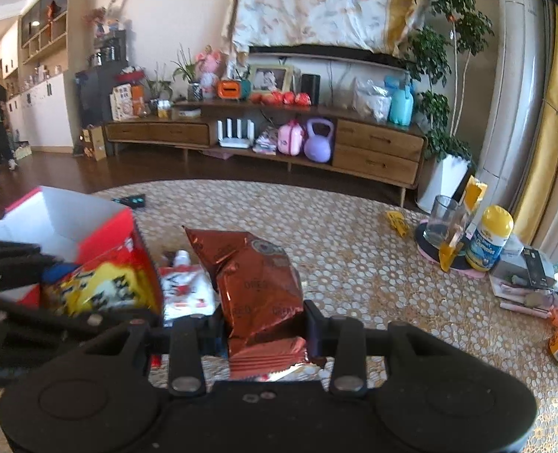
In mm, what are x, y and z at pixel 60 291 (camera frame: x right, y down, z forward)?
(-139, 40, 132)

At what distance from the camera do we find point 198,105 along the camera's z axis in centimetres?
170.3

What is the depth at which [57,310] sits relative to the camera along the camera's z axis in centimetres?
12.6

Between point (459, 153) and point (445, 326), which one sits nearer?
point (445, 326)

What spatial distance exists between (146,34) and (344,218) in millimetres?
2514

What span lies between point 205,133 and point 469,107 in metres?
1.721

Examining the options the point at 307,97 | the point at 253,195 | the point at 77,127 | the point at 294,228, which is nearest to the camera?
the point at 294,228

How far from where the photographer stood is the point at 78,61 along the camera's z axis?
193.4 cm

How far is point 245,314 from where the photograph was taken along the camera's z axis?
0.348ft

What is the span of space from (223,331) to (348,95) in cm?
189.1

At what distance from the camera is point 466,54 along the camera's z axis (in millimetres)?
1075

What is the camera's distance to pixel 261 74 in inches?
69.30

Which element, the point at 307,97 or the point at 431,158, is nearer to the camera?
the point at 431,158

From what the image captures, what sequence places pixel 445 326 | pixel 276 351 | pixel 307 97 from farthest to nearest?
pixel 307 97, pixel 445 326, pixel 276 351

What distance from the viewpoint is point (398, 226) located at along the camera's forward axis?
48.0cm

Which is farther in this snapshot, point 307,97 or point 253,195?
point 307,97

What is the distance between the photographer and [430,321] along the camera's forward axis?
0.308 m

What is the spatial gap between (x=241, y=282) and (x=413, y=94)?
5.670 ft

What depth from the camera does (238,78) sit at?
1.729 meters

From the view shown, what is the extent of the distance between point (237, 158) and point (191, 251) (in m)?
1.730

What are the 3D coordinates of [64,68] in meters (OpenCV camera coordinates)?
(-2.416, -1.874, 2.046)

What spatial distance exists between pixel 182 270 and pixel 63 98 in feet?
10.210

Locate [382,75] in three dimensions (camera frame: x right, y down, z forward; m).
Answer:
(0.673, -0.979, 1.498)
